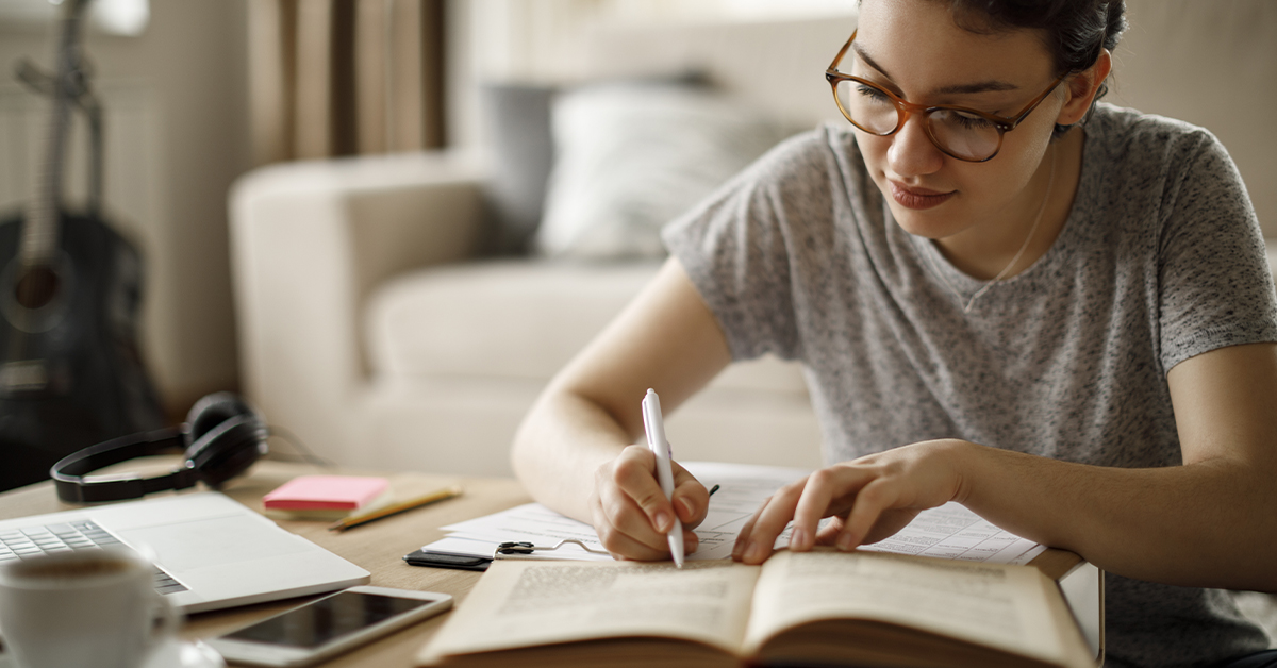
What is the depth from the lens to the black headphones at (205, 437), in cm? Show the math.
Opposite edges: (62, 500), (257, 417)
Real size across the view ≈ 18.7 cm
Size in the image = √((257 − 62)² + (500 − 417)²) = 212 px
Focal length ≈ 1030 px
Distance = focal length × real size / size in the image = 1030 × 18.7 / 212 = 90.9 cm
